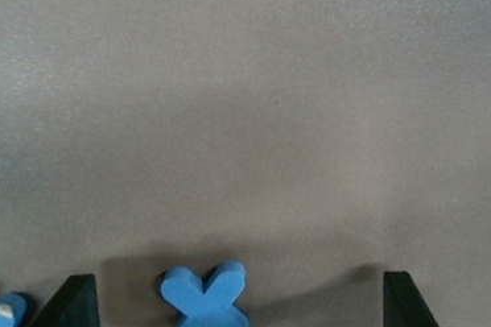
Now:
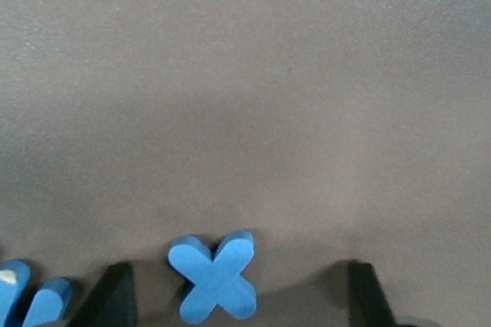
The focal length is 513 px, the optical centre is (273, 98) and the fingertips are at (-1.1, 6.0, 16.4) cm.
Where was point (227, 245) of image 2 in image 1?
[218, 278]
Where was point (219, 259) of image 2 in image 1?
[210, 291]
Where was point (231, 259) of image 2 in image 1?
[222, 291]
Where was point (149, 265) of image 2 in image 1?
[142, 296]
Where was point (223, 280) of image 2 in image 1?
[215, 312]
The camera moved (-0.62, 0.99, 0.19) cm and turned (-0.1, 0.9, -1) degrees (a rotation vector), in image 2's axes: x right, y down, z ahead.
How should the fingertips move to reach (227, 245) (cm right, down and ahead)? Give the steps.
Match in image 1: (218, 278)
Lens distortion: small
Without the rotation = (218, 278) rotated by (0.1, -0.9, 1) degrees = (207, 276)
Shift in y = 276 - 245 = 31 px
Pixels from centre = 276 - 98 = 178 px
Depth = (focal length * move down - pixels from centre * move ahead) / shift = (513 * 0.99 - 178 * 0.19) / 31 = (507.87 - 33.82) / 31 = 474.05 / 31 = 15.3 cm
Right of the camera = (x - centre x) * depth / focal length = (227 - 273) * 15.3 / 513 = -1.4 cm
Down from the camera = (y - centre y) * depth / focal length = (245 - 98) * 15.3 / 513 = 4.4 cm
From the fingertips = (right, down, depth) - fingertips = (-1.4, 4.4, 15.3) - (-1.1, 6.0, 16.4) = (-0.3, -1.6, -1.1) cm
Between the fingers? maybe
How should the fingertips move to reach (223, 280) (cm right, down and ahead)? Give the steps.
Match in image 1: (215, 312)
Lens distortion: small
Without the rotation = (215, 312) rotated by (0.1, -0.9, 1) degrees = (203, 310)
Shift in y = 310 - 280 = 30 px
Pixels from centre = 310 - 98 = 212 px
Depth = (focal length * move down - pixels from centre * move ahead) / shift = (513 * 0.99 - 212 * 0.19) / 30 = (507.87 - 40.28) / 30 = 467.59 / 30 = 15.6 cm
Right of the camera = (x - centre x) * depth / focal length = (223 - 273) * 15.6 / 513 = -1.5 cm
Down from the camera = (y - centre y) * depth / focal length = (280 - 98) * 15.6 / 513 = 5.5 cm
From the fingertips = (right, down, depth) - fingertips = (-1.5, 5.5, 15.6) - (-1.1, 6.0, 16.4) = (-0.4, -0.5, -0.8) cm
Between the fingers? yes
